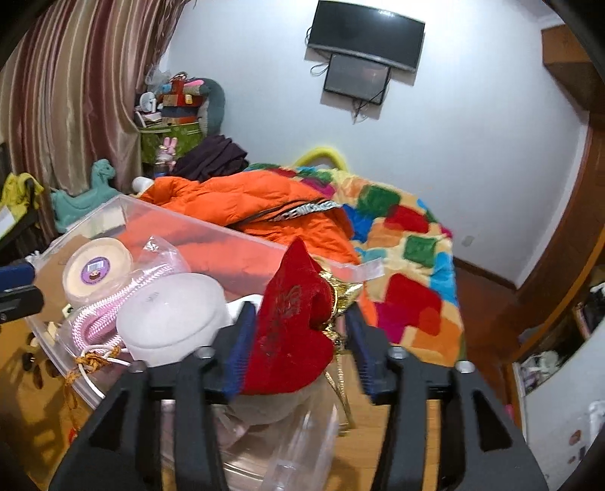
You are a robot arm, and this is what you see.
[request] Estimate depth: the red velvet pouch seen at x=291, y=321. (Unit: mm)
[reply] 92 mm
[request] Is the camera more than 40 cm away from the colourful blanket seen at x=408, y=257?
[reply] yes
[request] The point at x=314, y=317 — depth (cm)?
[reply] 10.1 cm
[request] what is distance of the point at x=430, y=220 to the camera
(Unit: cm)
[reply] 69.1 cm
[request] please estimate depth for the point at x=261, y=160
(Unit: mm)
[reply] 1713 mm
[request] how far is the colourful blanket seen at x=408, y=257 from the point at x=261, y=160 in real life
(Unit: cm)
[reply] 146.5 cm
